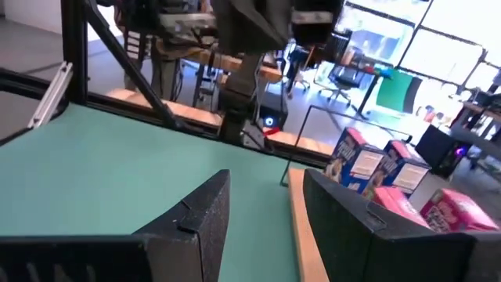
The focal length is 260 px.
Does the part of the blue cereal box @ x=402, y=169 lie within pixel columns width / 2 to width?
yes

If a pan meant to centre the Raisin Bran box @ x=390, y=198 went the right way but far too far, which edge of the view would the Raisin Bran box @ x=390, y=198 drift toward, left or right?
left

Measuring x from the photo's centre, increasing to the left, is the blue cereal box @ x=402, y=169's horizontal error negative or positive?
negative

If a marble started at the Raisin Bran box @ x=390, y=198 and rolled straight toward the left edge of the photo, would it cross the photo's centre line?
yes

